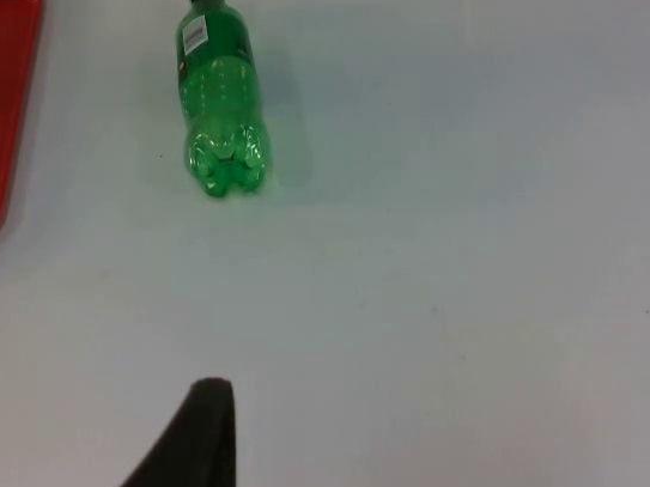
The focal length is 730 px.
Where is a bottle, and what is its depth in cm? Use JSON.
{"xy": [228, 141], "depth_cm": 50.8}
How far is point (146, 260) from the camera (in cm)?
50.5
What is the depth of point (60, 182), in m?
0.565
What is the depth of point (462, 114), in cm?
57.3
